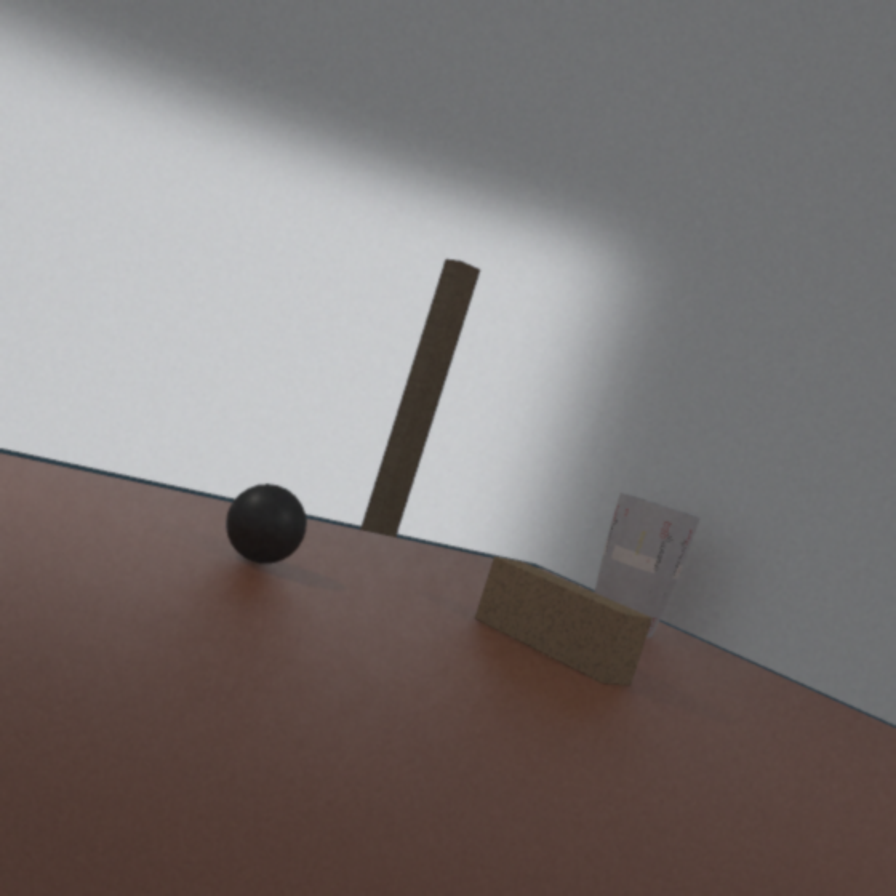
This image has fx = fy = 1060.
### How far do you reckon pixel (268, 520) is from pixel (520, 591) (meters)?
0.191

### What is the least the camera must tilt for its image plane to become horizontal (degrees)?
88

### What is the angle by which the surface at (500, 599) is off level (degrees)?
90

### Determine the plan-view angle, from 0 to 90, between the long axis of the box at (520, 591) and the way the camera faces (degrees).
44

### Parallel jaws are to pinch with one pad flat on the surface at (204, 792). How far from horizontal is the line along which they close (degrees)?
90

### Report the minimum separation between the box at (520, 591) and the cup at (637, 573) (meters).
0.185

